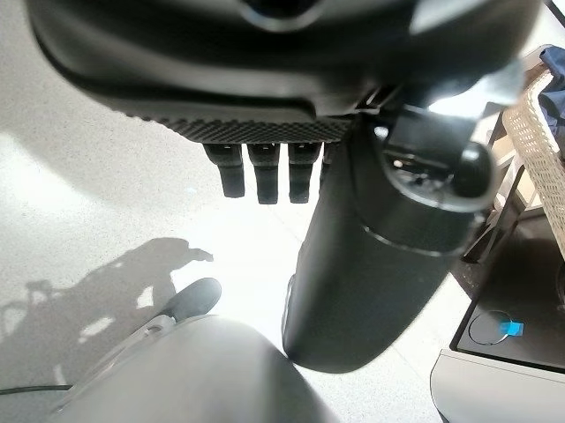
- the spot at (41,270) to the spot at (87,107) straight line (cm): 33.7
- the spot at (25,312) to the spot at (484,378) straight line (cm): 92.1
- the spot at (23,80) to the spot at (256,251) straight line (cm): 59.0
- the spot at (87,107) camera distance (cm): 60.5
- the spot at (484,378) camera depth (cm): 64.1
